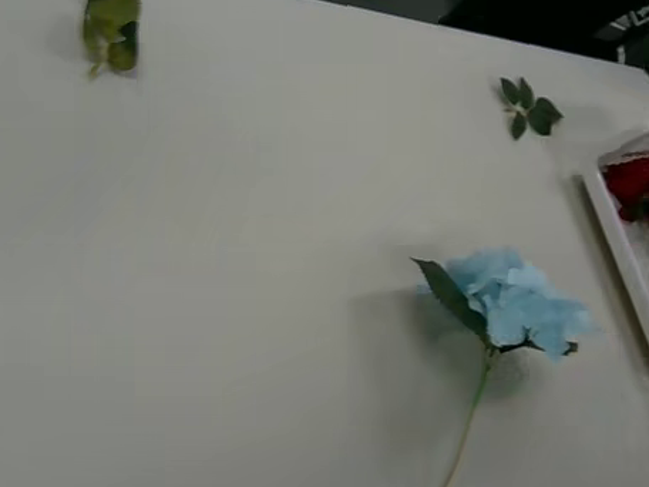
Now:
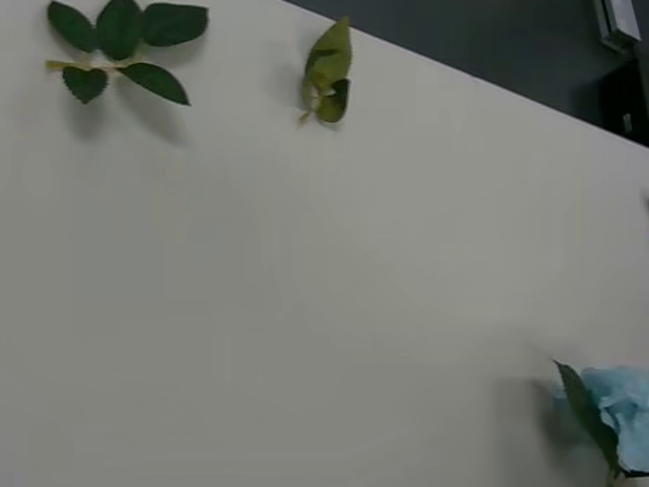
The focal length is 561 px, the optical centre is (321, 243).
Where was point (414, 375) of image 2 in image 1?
[265, 304]
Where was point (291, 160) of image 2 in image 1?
[87, 117]
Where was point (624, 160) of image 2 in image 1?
[466, 51]
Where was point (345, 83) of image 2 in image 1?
[133, 25]
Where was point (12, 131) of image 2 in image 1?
out of view
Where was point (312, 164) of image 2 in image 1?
[114, 117]
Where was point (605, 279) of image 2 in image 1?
[460, 172]
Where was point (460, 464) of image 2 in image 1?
[328, 378]
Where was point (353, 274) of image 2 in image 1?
[180, 219]
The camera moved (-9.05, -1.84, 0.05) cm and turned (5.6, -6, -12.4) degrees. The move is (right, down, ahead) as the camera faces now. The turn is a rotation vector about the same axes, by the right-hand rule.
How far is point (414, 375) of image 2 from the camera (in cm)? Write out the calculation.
Match in image 1: (265, 304)
Lens distortion: small
With the camera's turn undone = (265, 304) rotated by (-5.6, 6, 12.4) degrees = (305, 352)
Disparity in x = 305 − 414 = -109 px
Pixels from centre = 305 − 321 = -16 px
Depth = (focal length × move right − pixels from centre × move ahead) ÷ disparity = (561 × (-9.05) − (-16) × 0.05) ÷ (-109) = (-5077.05 − (-0.8)) ÷ (-109) = -5076.25 ÷ (-109) = 46.6 cm
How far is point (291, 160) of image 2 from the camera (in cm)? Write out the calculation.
Match in image 1: (87, 117)
Lens distortion: small
With the camera's turn undone = (87, 117) rotated by (-5.6, 6, 12.4) degrees = (181, 138)
Disparity in x = 181 − 291 = -110 px
Pixels from centre = 181 − 321 = -140 px
Depth = (focal length × move right − pixels from centre × move ahead) ÷ disparity = (561 × (-9.05) − (-140) × 0.05) ÷ (-110) = (-5077.05 − (-7)) ÷ (-110) = -5070.05 ÷ (-110) = 46.1 cm
